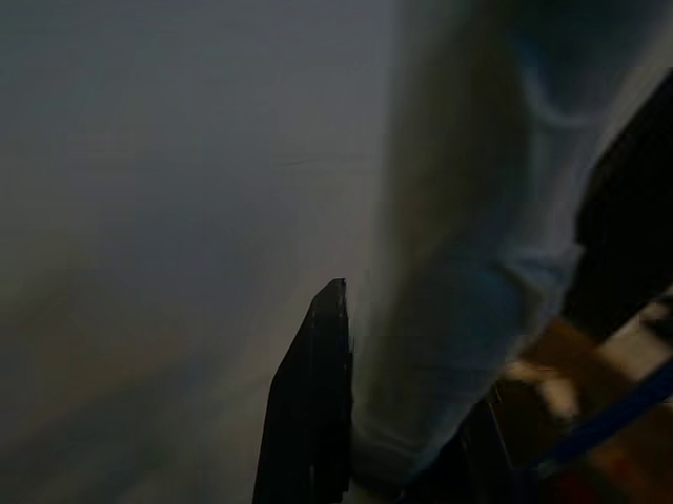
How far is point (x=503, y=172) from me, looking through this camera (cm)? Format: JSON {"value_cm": 5.9}
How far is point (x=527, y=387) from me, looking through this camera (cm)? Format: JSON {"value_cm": 93.1}
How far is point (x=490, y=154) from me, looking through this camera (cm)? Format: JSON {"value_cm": 5.9}
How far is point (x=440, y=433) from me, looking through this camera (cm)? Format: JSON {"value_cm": 6.2}
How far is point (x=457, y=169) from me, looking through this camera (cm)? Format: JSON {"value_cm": 6.2}
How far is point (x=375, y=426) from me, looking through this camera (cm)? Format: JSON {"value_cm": 6.3}
